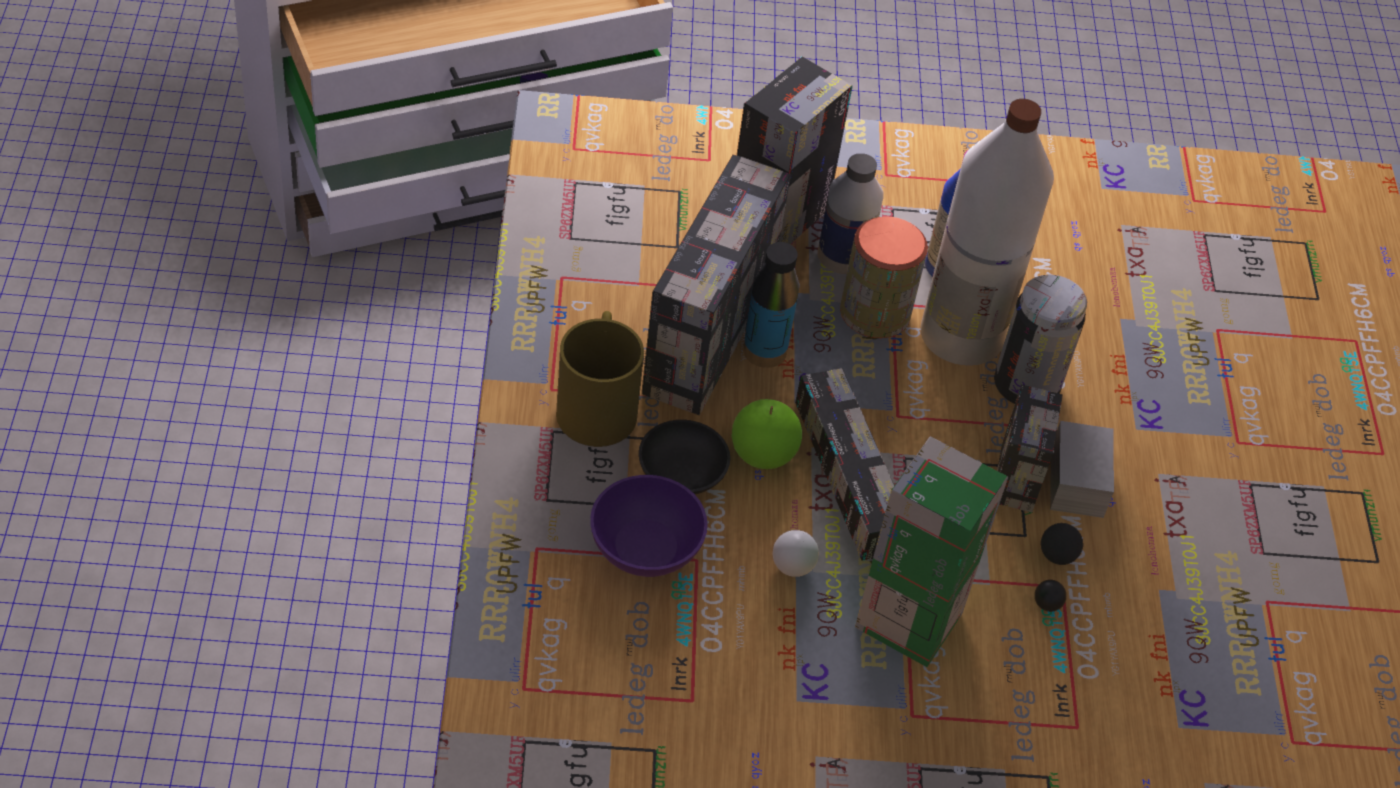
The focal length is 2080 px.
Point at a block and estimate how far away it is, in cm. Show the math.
Position in the image: (1082, 469)
Edge pixels: (1076, 513), (1090, 425)
Size in the image = sqrt((1090 - 1076)^2 + (513 - 425)^2) = 89 px
True size ≈ 8.9 cm
Depth = focal length * true size / size in the image = 2080 * 8.9 / 89 = 208.0 cm
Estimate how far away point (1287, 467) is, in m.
2.072
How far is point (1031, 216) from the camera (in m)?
1.965
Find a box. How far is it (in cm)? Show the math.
Position in the image: (712, 284)
Edge pixels: (663, 401), (755, 162)
Size in the image = sqrt((755 - 663)^2 + (401 - 162)^2) = 256 px
True size ≈ 25.4 cm
Depth = focal length * true size / size in the image = 2080 * 25.4 / 256 = 206.4 cm
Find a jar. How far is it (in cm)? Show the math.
Position in the image: (1041, 336)
Edge pixels: (1027, 385), (1061, 276)
Size in the image = sqrt((1061 - 1027)^2 + (385 - 276)^2) = 114 px
True size ≈ 11.4 cm
Depth = focal length * true size / size in the image = 2080 * 11.4 / 114 = 208.0 cm
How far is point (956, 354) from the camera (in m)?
2.110
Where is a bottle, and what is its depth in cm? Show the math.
Position in the image: (988, 240)
Edge pixels: (948, 218), (1034, 244)
Size in the image = sqrt((1034 - 948)^2 + (244 - 218)^2) = 90 px
True size ≈ 8.6 cm
Depth = focal length * true size / size in the image = 2080 * 8.6 / 90 = 198.8 cm
